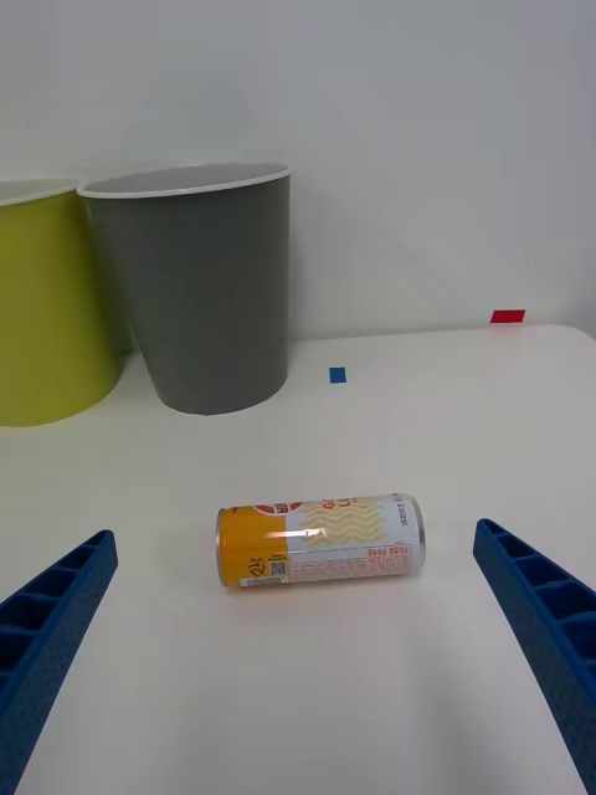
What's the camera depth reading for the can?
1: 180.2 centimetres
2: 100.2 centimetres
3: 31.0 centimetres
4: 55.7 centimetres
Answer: 3: 31.0 centimetres
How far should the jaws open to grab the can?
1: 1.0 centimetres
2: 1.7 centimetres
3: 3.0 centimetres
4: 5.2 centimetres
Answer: 4: 5.2 centimetres
